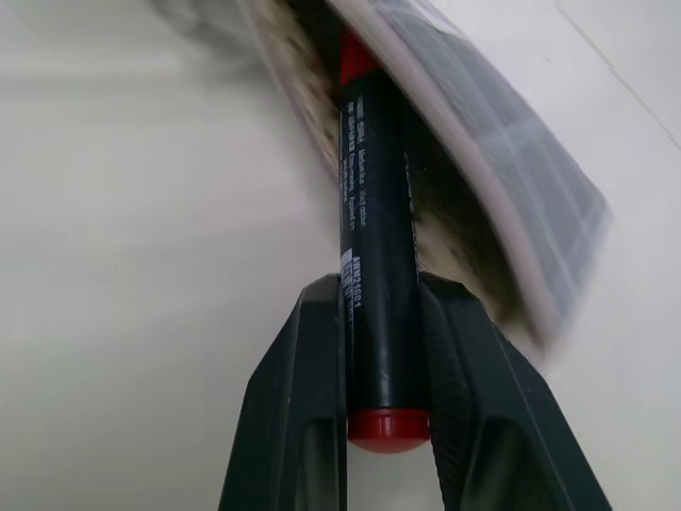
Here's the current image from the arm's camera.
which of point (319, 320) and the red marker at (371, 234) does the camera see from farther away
red marker at (371, 234)
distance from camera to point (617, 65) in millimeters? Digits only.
276
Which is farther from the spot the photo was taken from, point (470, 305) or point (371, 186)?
point (371, 186)
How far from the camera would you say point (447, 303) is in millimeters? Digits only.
77
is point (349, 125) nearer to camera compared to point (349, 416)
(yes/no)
no
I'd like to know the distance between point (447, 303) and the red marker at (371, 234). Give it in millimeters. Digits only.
26
